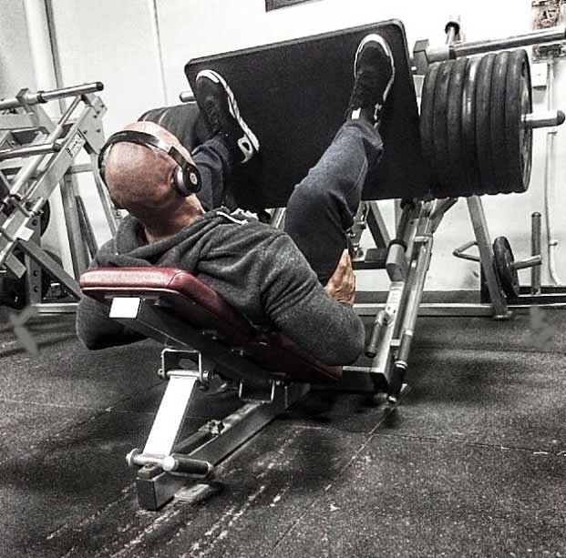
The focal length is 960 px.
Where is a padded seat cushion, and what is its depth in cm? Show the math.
Location: (207, 317)
Edges: (90, 269), (338, 377)
Apparent size = √((338 − 90)² + (377 − 269)²) = 270 px
True size ≈ 63.1 cm
Distance from the camera = focal length × true size ÷ apparent size = 960 × 63.1 ÷ 270 = 224.4 cm
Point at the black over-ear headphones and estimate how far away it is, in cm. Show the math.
Location: (142, 138)
Edges: (108, 137), (200, 179)
Apparent size = √((200 − 108)² + (179 − 137)²) = 101 px
True size ≈ 22.9 cm
Distance from the camera = focal length × true size ÷ apparent size = 960 × 22.9 ÷ 101 = 217.7 cm
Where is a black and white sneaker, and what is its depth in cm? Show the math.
Location: (224, 115)
Edges: (200, 72), (250, 158)
Apparent size = √((250 − 200)² + (158 − 72)²) = 99 px
True size ≈ 30.3 cm
Distance from the camera = focal length × true size ÷ apparent size = 960 × 30.3 ÷ 99 = 293.8 cm
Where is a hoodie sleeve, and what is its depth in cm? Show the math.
Location: (308, 307)
Edges: (265, 248), (351, 362)
Apparent size = √((351 − 265)² + (362 − 248)²) = 143 px
True size ≈ 33.6 cm
Distance from the camera = focal length × true size ÷ apparent size = 960 × 33.6 ÷ 143 = 225.6 cm
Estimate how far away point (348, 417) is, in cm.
270.6
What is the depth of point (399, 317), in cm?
286.0
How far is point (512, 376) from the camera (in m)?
2.92
